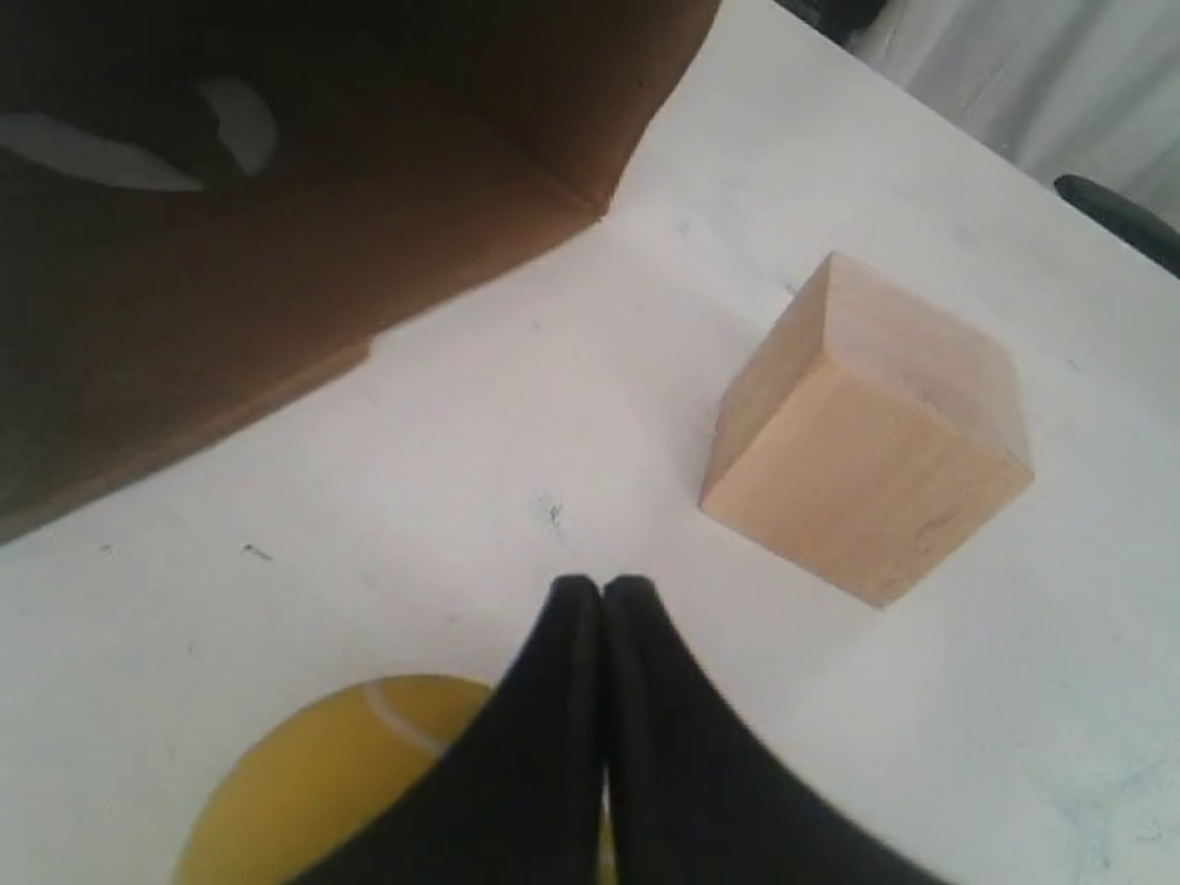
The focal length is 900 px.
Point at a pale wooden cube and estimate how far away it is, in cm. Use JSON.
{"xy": [871, 443], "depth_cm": 21.7}
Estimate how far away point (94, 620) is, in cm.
16.0
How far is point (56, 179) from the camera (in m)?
0.222
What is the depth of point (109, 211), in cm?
22.2
